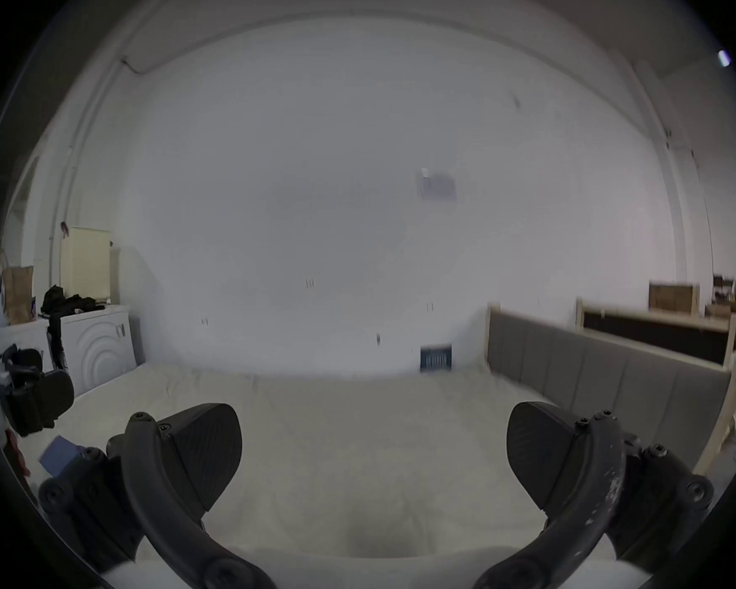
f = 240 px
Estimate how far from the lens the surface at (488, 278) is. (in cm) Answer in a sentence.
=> The surface at (488, 278) sits 121.4 centimetres from the camera.
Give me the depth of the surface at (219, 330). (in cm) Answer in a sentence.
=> The surface at (219, 330) is at a depth of 115.6 centimetres.
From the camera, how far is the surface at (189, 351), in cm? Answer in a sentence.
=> Seen from the camera, the surface at (189, 351) lies at a depth of 115.1 centimetres.
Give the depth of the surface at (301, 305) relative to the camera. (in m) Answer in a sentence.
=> The depth of the surface at (301, 305) is 1.173 metres.
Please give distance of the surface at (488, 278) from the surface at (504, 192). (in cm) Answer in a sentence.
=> The Euclidean distance from the surface at (488, 278) to the surface at (504, 192) measures 54.6 centimetres.
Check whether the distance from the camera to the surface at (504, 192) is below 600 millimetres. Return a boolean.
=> False
